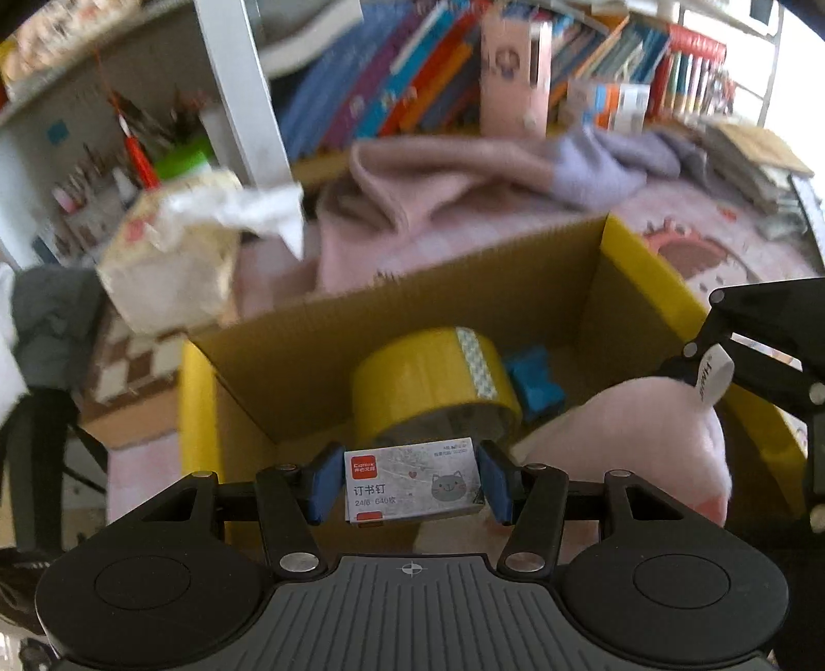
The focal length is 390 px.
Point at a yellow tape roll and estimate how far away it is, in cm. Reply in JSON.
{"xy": [436, 383], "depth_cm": 17.6}
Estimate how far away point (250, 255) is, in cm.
37.1
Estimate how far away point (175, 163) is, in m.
0.36
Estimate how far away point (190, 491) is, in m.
0.08
